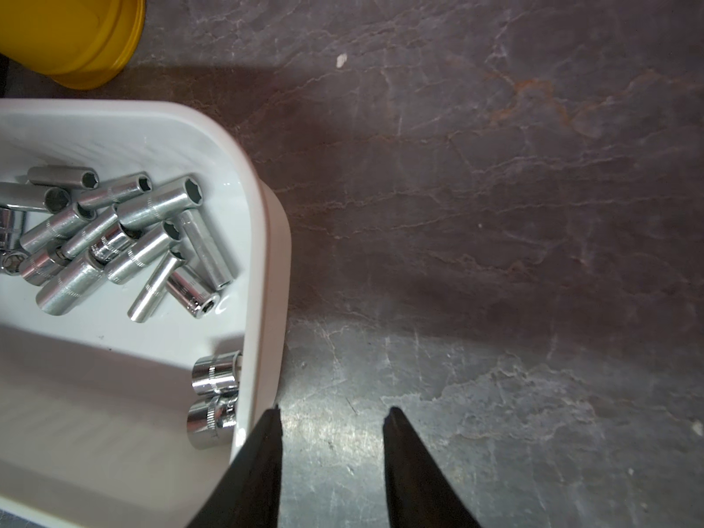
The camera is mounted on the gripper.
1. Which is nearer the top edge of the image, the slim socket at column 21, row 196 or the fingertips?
the slim socket at column 21, row 196
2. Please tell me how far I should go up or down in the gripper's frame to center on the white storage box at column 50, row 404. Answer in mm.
down: 72 mm
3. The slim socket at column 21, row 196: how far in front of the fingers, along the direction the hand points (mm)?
approximately 127 mm
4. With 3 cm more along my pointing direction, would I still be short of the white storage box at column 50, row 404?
yes
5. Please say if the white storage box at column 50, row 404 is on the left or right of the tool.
left
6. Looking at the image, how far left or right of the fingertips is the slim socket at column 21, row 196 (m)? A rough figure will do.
left: 0.20 m
